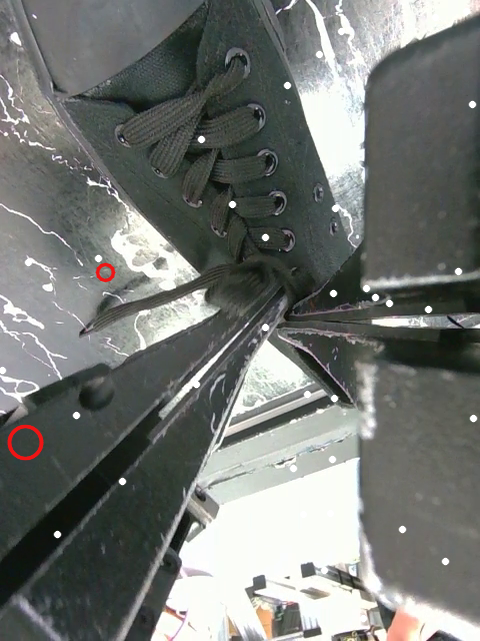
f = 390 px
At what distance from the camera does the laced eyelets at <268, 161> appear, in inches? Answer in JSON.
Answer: {"answer_in": 5.7}
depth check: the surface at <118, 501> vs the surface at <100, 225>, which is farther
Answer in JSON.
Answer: {"answer": "surface at <100, 225>"}
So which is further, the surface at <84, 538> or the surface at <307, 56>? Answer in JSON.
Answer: {"answer": "surface at <307, 56>"}
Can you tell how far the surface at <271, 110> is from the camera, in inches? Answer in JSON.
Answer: {"answer_in": 5.5}
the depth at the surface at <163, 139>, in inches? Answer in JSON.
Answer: {"answer_in": 5.4}
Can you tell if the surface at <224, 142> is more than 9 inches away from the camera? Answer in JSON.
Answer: {"answer": false}
